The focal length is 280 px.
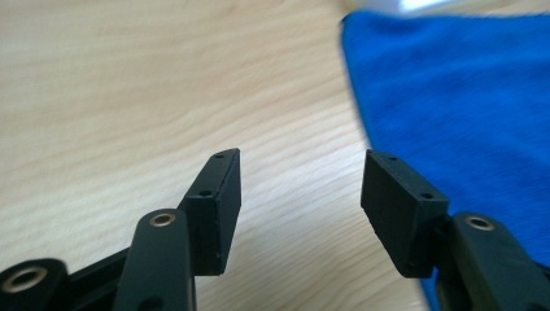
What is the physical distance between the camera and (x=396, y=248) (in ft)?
0.259

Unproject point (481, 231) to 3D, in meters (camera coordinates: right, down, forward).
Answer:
(0.046, 0.017, 0.062)

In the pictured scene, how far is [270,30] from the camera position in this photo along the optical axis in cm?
21.0

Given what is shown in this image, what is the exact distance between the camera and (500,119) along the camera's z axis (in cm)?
17.6

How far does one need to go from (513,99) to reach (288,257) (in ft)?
0.598

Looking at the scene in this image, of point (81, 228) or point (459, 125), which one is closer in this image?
point (81, 228)

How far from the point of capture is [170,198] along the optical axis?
0.454ft

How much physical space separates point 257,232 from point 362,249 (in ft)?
0.164

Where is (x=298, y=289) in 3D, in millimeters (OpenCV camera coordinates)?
(10, 58, 122)

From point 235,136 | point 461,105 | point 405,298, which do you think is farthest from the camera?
point 461,105

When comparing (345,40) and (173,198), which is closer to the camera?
(173,198)

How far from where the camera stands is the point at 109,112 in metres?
0.163

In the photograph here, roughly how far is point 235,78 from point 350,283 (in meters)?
0.135

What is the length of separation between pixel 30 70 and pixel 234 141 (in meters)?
0.140

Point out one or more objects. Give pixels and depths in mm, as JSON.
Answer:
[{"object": "towel", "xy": [467, 97], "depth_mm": 183}]

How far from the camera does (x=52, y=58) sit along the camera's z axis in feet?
0.597

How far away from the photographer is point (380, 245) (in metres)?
0.133

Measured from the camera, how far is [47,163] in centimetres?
14.4
